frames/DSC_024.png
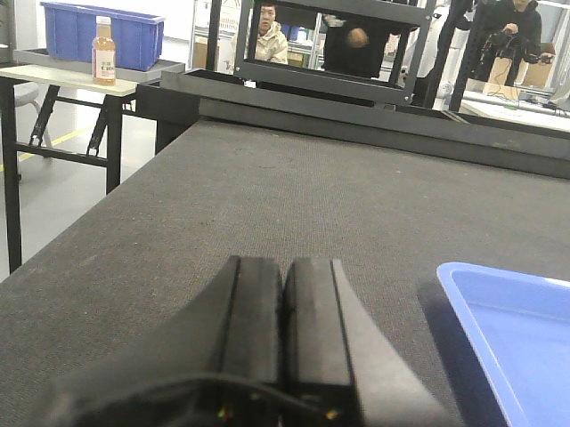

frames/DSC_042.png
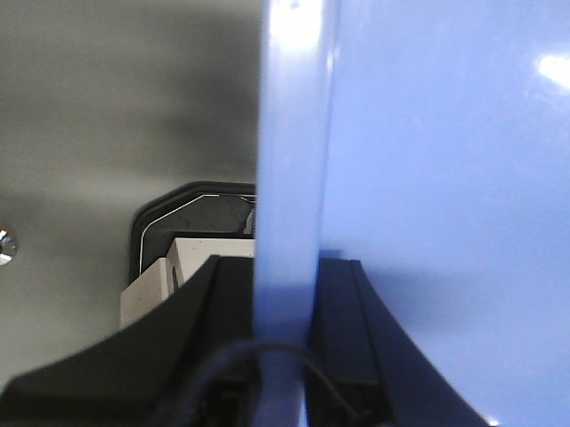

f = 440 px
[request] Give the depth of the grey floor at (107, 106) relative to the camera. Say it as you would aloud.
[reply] nine hundred thirty-six millimetres
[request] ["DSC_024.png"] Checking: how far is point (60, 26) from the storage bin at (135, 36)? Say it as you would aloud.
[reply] two hundred thirty-two millimetres
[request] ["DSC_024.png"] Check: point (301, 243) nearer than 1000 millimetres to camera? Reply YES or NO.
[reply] YES
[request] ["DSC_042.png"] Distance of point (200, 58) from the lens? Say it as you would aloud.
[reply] nine hundred sixty-two millimetres
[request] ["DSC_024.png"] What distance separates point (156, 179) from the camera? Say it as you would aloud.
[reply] six hundred ten millimetres
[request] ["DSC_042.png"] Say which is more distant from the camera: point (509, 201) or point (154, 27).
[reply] point (154, 27)
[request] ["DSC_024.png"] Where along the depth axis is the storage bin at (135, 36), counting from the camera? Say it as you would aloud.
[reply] one thousand four hundred thirty-nine millimetres
